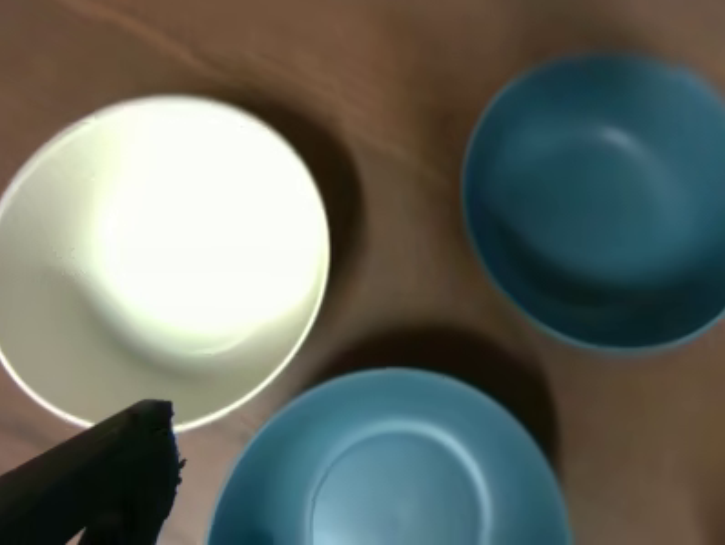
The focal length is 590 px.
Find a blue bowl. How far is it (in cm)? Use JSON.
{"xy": [616, 205], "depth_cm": 38.5}
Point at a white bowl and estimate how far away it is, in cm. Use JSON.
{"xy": [155, 263], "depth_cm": 35.3}
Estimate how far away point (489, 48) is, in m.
0.407
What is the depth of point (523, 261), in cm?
37.0
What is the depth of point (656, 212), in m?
0.384
